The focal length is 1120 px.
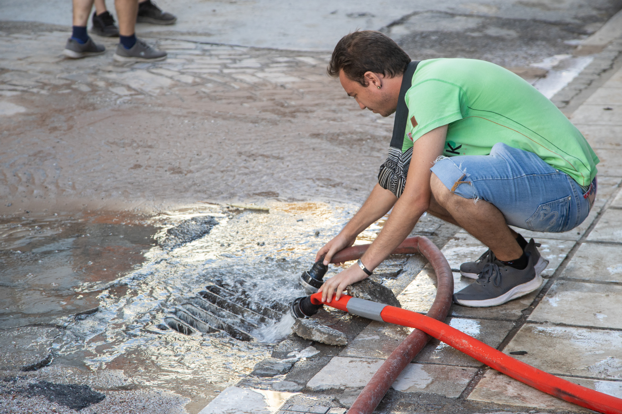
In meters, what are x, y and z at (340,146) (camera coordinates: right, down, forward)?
(0.25, -0.51, 9.48)

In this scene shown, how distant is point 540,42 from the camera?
15633 mm

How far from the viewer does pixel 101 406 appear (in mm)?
4184

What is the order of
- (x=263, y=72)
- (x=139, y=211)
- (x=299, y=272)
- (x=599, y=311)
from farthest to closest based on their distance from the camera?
1. (x=263, y=72)
2. (x=139, y=211)
3. (x=299, y=272)
4. (x=599, y=311)

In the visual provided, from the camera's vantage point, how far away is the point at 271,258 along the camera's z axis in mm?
6516

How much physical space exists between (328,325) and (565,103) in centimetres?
648

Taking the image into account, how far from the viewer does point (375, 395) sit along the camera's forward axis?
12.6ft

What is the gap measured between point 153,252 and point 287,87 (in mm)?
5890

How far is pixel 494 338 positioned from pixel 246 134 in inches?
215

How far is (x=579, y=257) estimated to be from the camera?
235 inches

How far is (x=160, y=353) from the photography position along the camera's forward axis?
497cm

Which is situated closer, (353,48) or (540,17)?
(353,48)

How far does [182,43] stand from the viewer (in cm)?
1507

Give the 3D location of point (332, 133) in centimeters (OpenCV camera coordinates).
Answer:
(19, -66, 1003)

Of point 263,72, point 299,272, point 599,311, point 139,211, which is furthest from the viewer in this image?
point 263,72

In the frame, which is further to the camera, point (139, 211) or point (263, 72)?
point (263, 72)

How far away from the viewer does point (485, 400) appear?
13.0 ft

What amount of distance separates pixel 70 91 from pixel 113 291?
6.19 metres

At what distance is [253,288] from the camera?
6.01 meters

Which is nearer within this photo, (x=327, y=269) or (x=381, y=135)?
(x=327, y=269)

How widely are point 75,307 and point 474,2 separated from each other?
15.1 metres

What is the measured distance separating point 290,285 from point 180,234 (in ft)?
4.47

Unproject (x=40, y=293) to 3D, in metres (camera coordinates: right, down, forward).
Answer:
(-1.41, 0.45, 5.86)
